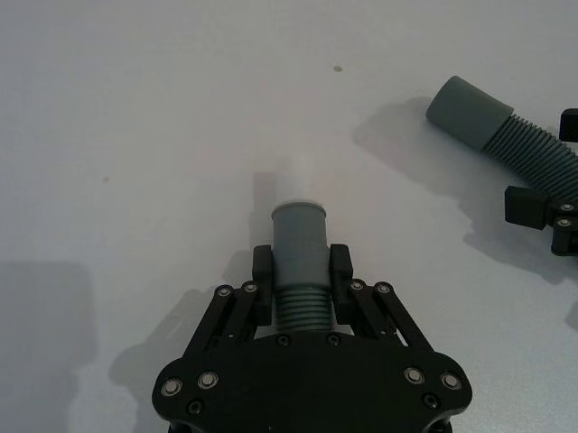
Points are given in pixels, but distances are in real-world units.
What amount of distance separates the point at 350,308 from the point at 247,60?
14.3 centimetres

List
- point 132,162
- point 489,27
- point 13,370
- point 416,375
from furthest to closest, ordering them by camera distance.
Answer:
point 489,27, point 132,162, point 13,370, point 416,375

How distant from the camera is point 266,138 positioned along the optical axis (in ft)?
0.568

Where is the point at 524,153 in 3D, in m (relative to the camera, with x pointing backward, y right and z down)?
(-0.171, 0.114, -0.031)

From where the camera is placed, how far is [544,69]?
9.64 inches

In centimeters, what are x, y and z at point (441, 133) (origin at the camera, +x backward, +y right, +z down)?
(-19.7, 8.5, -4.7)

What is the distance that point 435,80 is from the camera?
21.6cm

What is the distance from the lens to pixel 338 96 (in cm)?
19.5

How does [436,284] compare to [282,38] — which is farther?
[282,38]

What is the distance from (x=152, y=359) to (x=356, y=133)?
5.50 inches

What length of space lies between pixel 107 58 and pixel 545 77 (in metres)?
0.275

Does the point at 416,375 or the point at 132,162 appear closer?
the point at 416,375

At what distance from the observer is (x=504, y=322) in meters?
0.153

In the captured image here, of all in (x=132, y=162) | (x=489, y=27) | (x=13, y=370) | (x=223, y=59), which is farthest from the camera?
(x=489, y=27)

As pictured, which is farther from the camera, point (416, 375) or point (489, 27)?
point (489, 27)

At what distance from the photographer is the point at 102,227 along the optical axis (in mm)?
140

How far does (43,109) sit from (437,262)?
0.191m

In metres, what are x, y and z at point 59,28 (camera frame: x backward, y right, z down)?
(-0.182, -0.119, -0.098)

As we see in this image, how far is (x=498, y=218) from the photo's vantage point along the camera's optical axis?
17.8cm

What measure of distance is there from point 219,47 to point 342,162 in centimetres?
9.6

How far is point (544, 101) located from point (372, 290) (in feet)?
0.633

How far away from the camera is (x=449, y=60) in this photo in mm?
228

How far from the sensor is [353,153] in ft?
0.587
